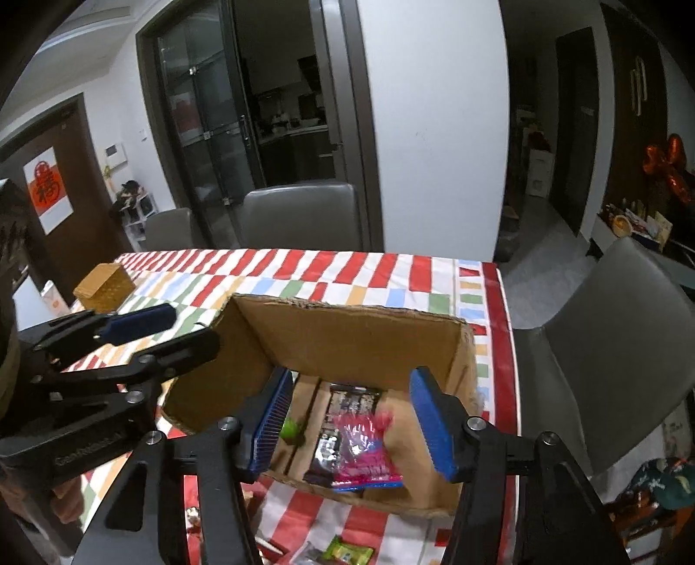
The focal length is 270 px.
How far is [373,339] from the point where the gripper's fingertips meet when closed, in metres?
0.116

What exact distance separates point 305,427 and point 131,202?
2.235 m

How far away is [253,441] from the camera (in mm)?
70

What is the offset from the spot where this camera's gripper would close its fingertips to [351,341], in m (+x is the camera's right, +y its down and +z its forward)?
(-0.001, 0.003, 0.125)

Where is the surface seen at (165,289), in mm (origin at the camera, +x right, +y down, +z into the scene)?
(-487, -27, 580)

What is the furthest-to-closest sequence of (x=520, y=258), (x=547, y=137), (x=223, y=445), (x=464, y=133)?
(x=547, y=137)
(x=520, y=258)
(x=464, y=133)
(x=223, y=445)

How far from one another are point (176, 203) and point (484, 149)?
2.029 meters

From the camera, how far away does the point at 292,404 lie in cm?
30.9

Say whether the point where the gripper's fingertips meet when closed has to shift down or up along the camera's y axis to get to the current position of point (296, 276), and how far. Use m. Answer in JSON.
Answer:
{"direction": "up", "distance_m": 0.083}

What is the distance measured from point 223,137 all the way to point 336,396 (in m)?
1.694

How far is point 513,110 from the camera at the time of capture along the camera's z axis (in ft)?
7.613

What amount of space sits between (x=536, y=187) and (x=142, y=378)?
354.8 cm

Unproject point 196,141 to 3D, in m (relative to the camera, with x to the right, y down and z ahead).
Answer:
(-1.050, -1.069, 1.354)

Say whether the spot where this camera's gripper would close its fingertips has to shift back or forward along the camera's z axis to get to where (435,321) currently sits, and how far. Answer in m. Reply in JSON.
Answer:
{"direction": "forward", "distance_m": 0.077}

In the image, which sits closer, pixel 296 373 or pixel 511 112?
pixel 296 373

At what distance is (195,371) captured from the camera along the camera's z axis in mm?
209

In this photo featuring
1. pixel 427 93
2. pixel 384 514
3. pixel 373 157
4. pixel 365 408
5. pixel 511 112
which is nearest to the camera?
pixel 384 514

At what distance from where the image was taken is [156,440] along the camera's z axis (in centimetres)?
6.1

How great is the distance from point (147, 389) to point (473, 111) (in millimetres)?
1242

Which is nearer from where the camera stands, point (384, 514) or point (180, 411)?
point (180, 411)

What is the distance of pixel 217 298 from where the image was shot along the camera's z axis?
51.2 centimetres

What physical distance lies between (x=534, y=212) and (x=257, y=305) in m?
2.937

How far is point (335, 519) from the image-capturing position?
0.210m

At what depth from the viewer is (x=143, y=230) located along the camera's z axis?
5.379 feet

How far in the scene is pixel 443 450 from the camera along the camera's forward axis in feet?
0.241

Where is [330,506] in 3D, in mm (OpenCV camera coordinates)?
(-22, 219, 221)

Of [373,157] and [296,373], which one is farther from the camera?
[373,157]
